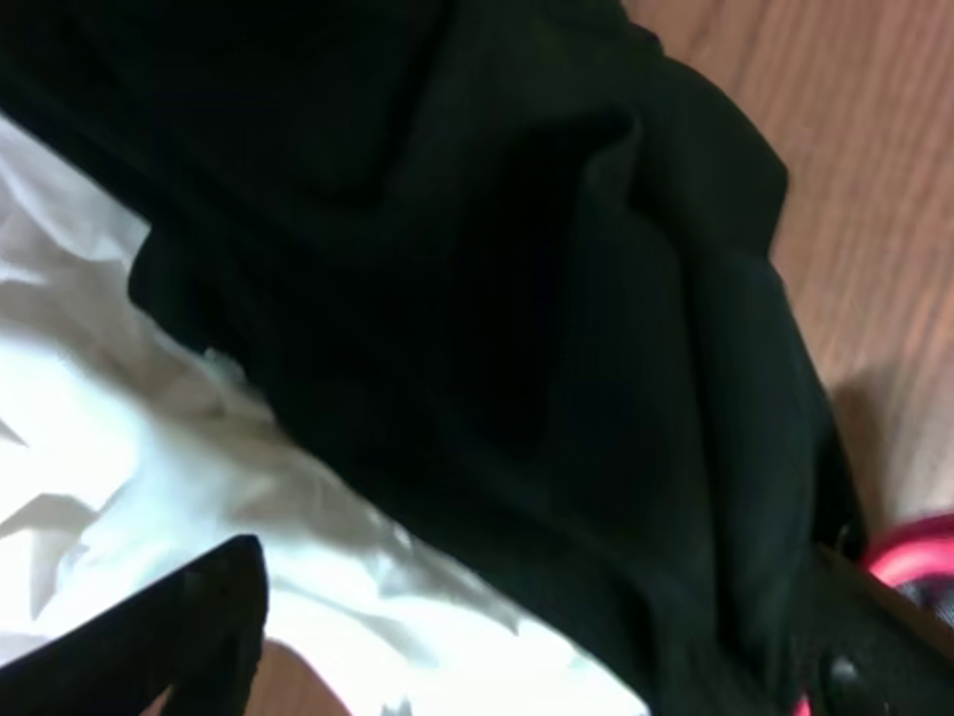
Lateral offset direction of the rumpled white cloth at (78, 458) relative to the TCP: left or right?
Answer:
left
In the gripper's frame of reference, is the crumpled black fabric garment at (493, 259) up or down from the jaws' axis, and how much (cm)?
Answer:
In gripper coordinates, the vertical correction needed to align with the crumpled black fabric garment at (493, 259) is 2.2 centimetres up.
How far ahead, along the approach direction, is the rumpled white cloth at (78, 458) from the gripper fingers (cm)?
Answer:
The rumpled white cloth at (78, 458) is 7.0 centimetres ahead.
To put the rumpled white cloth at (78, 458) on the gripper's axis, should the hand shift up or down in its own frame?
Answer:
To aim directly at the rumpled white cloth at (78, 458), the end effector must shift, in its own frame, down.
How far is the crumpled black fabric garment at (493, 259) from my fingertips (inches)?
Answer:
approx 4.0 inches
